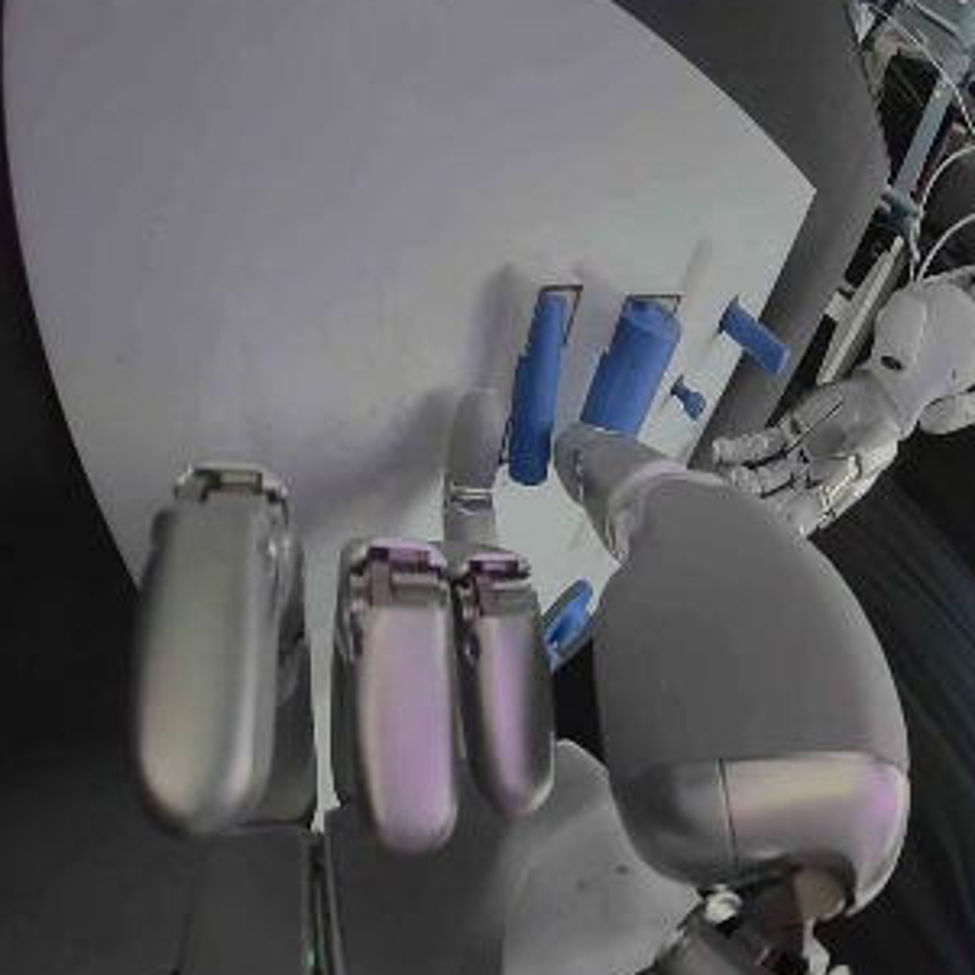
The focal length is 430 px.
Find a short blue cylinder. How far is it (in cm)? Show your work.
Position in the image: (646, 335)
Edge pixels: (605, 356), (659, 379)
Size in pixels = √((659 - 605)² + (379 - 356)²) = 59 px
Real size ≈ 2.1 cm
Depth = focal length × real size / size in pixels = 430 × 2.1 / 59 = 15.3 cm
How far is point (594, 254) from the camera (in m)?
0.142
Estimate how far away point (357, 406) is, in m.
0.109
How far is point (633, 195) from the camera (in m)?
0.138
